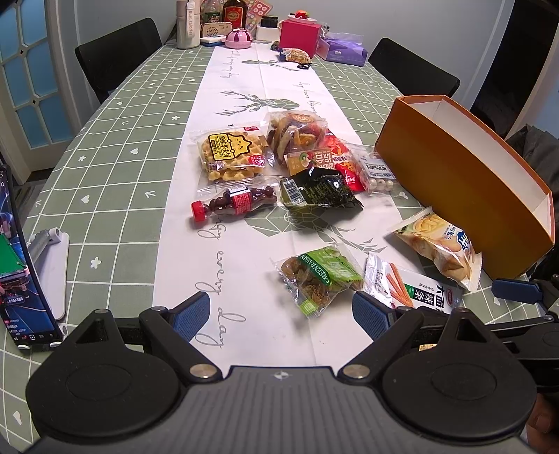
Distance from the green raisin pack seen at (320, 279) to the pink box seen at (300, 33)? Roughly is fine.
79 cm
camera to the yellow chip bag seen at (440, 246) distance pls
Roughly is fine.
25 cm
what is distance between the white spicy-strip pack seen at (412, 287) and the purple tissue pack seen at (344, 50)
Roughly is fine.
80 cm
How far away from the viewer does the empty orange box seen at (468, 174) sit? Roughly is fine.
26 cm
Which is more close to camera, the purple tissue pack seen at (344, 50) or the white spicy-strip pack seen at (412, 287)?
The white spicy-strip pack
